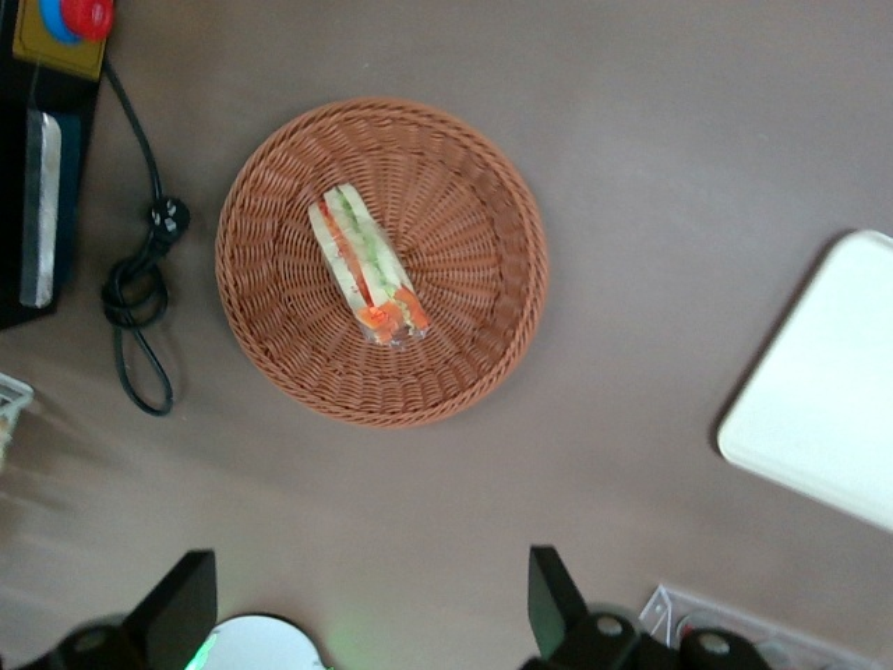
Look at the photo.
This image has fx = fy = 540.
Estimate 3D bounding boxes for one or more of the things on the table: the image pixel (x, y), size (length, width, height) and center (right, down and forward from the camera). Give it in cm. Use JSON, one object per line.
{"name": "black power cable", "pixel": [136, 292], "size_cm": [31.9, 8.5, 2.7], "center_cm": [-28.7, -8.4, 51.7]}

